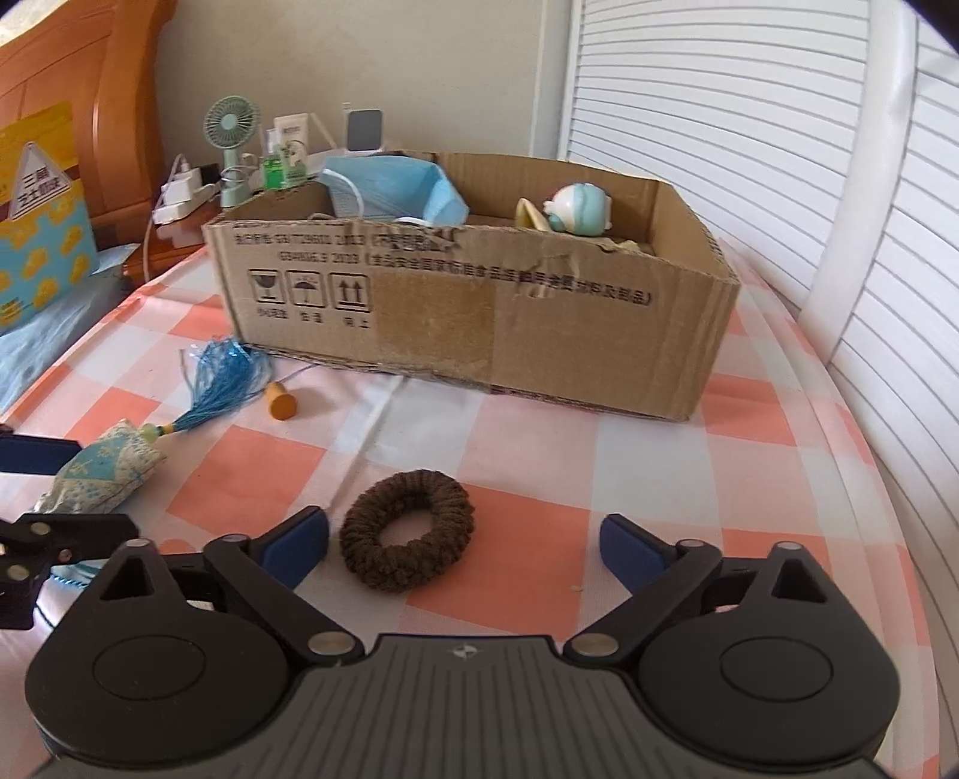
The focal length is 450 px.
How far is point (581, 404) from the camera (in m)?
0.204
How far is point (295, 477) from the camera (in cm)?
17.2
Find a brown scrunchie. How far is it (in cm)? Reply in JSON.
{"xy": [391, 569], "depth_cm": 13.4}
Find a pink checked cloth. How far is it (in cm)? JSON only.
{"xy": [771, 461], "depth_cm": 17.9}
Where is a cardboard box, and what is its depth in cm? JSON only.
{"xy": [594, 323], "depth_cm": 17.3}
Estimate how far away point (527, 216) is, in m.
0.308
